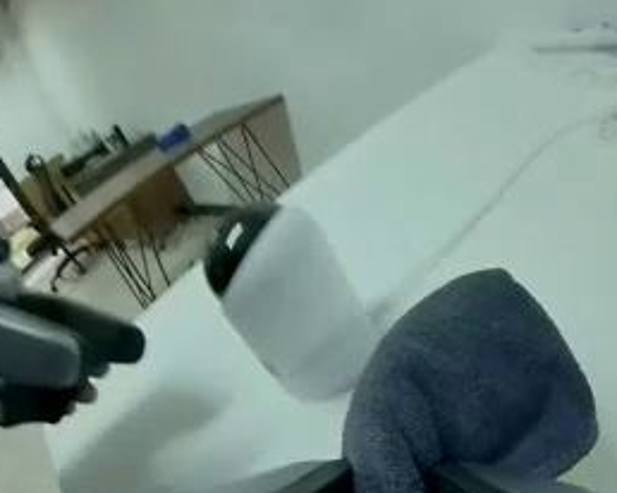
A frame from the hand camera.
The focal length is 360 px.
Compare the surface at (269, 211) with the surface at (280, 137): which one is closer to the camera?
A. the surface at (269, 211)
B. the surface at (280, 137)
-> A.
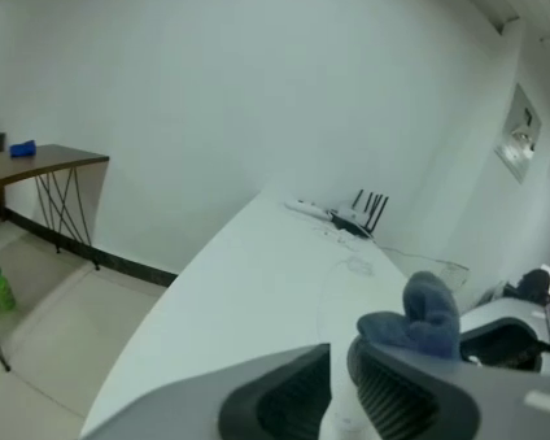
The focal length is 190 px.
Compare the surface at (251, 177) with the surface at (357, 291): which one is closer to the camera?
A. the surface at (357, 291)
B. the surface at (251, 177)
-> A.
